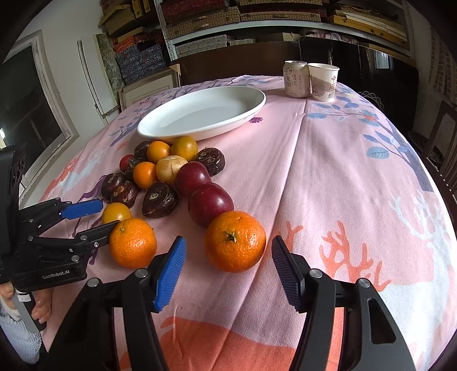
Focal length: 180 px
Q: Spin the picture half a turn in its own plane. Which side of the paper cup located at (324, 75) is the tangerine located at (235, 239) on then, left or right?
a: right
b: left
A: a: right
Q: Would the claim 'the tangerine located at (235, 239) sits to the left of the paper cup from the camera's view' be a mistake?
a: yes
b: no
A: b: no
Q: If this image were projected onto a see-through screen, is the pink patterned cloth located at (330, 178) on the right or left for viewers on the projector's side?
a: right
b: left
A: a: right
